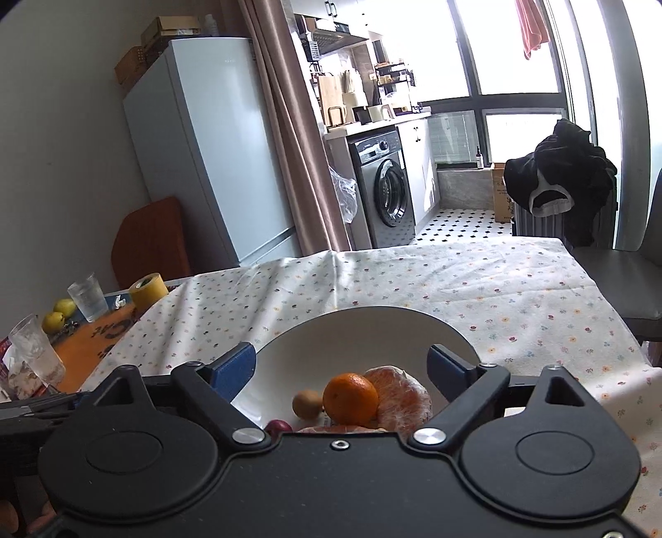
The z-distance from the camera to the spot at pixel (545, 398) is 2.5 inches.
The camera depth at the wrapped peeled citrus at (404, 397) is 8.5 inches.
The spot at pixel (312, 36) sits 53.2 inches from the camera.
The distance from the camera to the small brown fruit at (307, 404) is 9.2 inches.
The distance from the camera to the spot at pixel (213, 43) exceeds that to the white bowl at (352, 331) by 21.2 inches.
